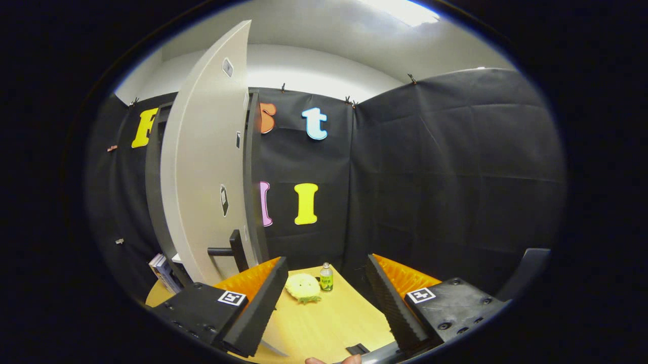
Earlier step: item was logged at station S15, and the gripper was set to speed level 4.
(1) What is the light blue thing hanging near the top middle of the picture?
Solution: It is a cut-out letter t.
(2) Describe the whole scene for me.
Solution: A two-jawed gripper with orange and black fingers points towards a light wooden table with a few items on it. A tall white door with a black handle stands open on the left. Black fabric covers the walls behind, with colourful letters hung on it.
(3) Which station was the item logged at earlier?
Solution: Station S15
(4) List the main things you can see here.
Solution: Gripper jaws, table, bottle, soft-looking yellow item, white door, colourful letters, dark curtains
(5) Which object lies further away from the lens, pixel (326, 211) or the small green-labelled bottle at pixel (327, 277)?
Solution: pixel (326, 211)
